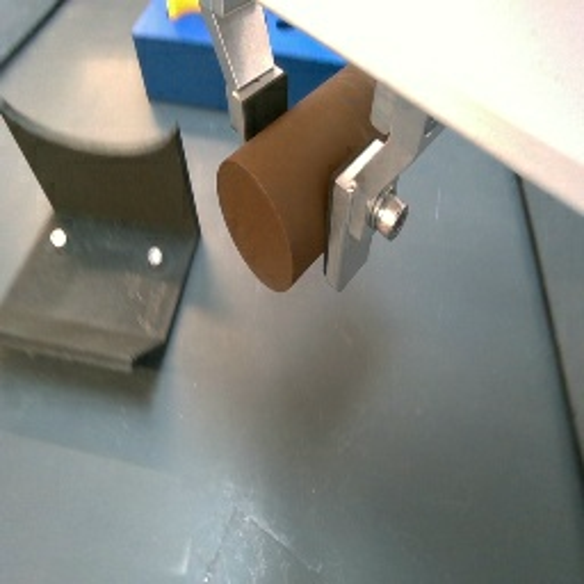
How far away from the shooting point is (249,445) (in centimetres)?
20.5

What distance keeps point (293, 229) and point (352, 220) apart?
0.019 metres

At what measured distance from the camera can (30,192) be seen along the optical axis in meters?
0.296

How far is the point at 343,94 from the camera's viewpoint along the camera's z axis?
132 millimetres

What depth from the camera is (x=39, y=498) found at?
0.631 feet

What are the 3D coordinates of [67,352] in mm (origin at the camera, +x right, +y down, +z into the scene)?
(-118, 25, 191)

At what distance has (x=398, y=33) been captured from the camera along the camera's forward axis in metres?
0.066

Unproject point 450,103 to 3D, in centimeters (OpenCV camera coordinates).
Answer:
(3.0, -2.5, 6.3)

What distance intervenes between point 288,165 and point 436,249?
0.626ft

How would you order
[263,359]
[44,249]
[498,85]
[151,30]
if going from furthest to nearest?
[151,30], [44,249], [263,359], [498,85]

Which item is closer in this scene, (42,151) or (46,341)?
(46,341)

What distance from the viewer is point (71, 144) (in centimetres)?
23.3

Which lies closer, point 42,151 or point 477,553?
point 477,553

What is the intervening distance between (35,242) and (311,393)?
0.220m

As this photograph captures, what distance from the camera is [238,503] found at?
19.2 cm

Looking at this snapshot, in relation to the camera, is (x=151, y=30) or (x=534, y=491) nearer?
(x=534, y=491)

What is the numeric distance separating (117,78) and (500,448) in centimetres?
41.6

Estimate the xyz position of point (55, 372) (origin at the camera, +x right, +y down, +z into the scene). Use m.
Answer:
(-0.146, 0.039, 0.225)

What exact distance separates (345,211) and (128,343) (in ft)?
0.514

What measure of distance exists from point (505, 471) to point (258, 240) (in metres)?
0.175

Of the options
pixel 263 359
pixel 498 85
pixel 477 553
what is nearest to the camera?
pixel 498 85

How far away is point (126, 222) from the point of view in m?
0.271

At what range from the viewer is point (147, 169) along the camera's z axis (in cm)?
23.5
